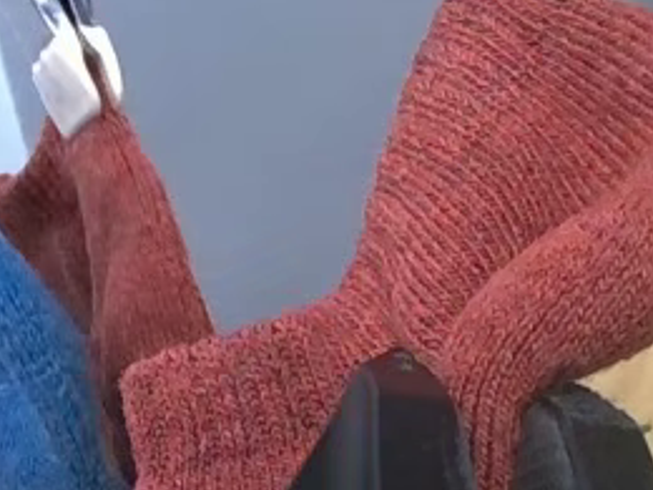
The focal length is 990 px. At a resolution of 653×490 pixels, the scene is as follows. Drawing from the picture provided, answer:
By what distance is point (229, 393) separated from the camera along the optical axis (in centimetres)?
11.2

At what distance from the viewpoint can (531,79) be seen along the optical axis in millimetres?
102

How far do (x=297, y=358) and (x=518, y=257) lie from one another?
0.030 metres

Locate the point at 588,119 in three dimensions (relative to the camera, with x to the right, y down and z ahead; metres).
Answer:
(0.026, -0.012, 0.097)

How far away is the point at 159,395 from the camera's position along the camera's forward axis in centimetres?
11.3

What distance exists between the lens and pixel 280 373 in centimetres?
11.1

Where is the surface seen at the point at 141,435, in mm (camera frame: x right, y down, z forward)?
(-21, 22, 112)

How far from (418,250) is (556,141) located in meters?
0.018

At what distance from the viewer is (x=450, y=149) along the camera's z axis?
10.8 cm

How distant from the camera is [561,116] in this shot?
9.9cm

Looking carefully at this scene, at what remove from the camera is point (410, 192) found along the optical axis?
0.361 feet

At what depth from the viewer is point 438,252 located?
0.104 metres

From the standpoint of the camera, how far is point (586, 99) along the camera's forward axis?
9.8cm

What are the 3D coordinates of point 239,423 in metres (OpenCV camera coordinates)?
(-0.010, 0.020, 0.111)
